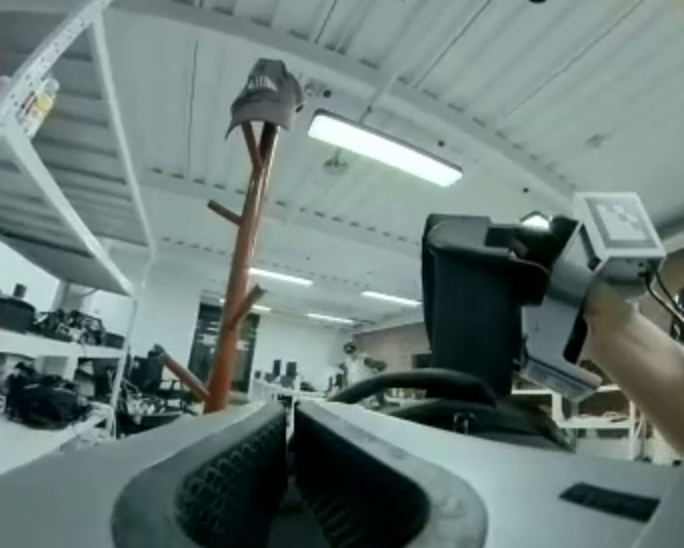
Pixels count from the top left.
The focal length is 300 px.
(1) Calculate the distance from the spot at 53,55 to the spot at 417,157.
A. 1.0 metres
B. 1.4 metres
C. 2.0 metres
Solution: C
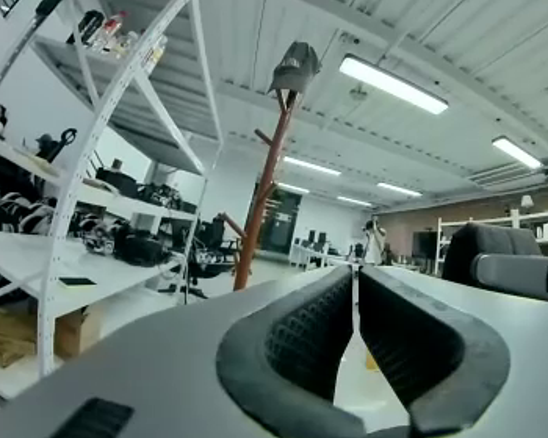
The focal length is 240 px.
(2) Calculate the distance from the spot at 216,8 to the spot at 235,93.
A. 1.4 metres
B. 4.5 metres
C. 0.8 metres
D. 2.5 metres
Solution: A
